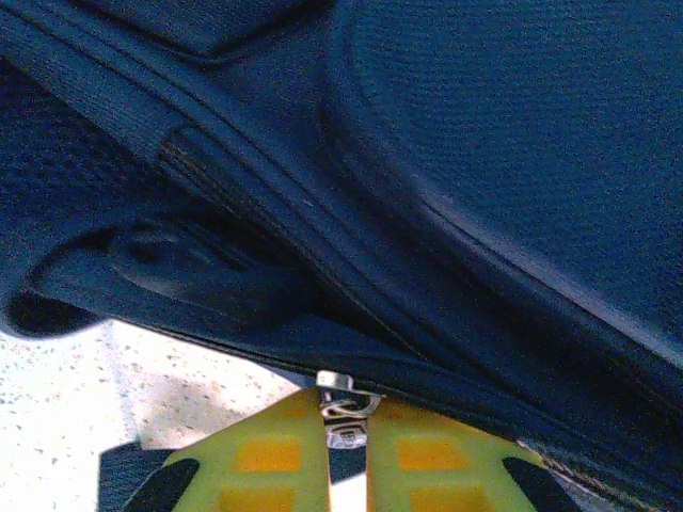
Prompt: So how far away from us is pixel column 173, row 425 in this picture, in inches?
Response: approximately 7.4 in

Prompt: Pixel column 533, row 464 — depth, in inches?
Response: approximately 2.4 in

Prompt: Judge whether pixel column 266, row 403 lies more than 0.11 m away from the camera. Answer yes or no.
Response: yes

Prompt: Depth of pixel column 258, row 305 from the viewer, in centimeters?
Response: approximately 8.2 cm

